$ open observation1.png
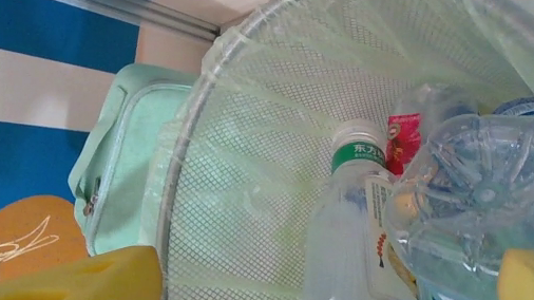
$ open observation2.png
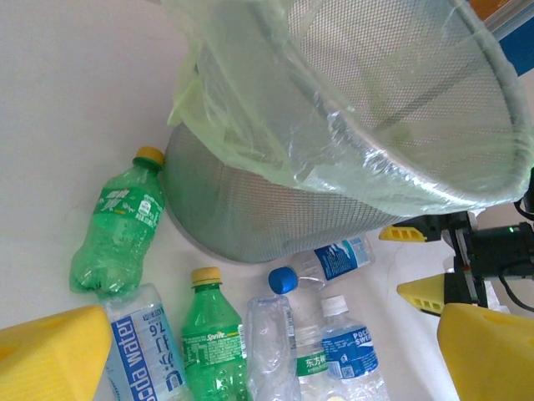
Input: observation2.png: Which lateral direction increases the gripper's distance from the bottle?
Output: right
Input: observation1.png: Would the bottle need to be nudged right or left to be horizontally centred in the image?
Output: left
